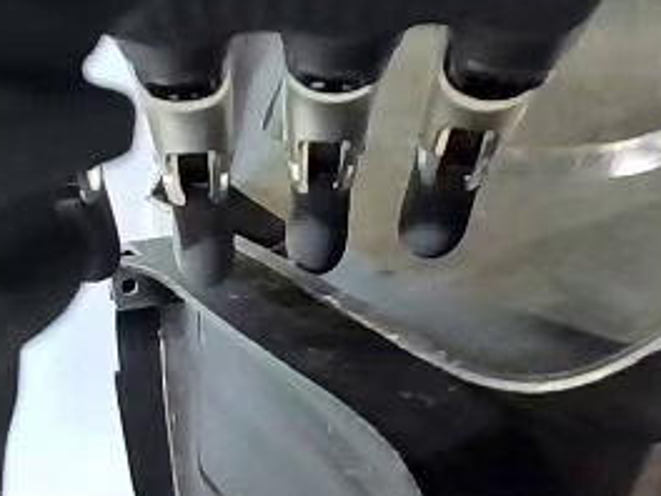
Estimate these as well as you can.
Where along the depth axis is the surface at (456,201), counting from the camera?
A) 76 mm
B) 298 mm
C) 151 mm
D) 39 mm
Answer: C
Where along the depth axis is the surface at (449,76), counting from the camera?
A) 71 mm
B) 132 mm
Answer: B
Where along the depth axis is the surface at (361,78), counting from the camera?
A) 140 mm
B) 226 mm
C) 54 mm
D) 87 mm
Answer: A
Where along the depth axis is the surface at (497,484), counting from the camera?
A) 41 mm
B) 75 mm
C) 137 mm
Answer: C
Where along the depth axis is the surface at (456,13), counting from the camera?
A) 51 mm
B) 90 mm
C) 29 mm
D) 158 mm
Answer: B
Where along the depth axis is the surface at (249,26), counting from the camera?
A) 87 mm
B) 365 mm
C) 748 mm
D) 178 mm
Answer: A
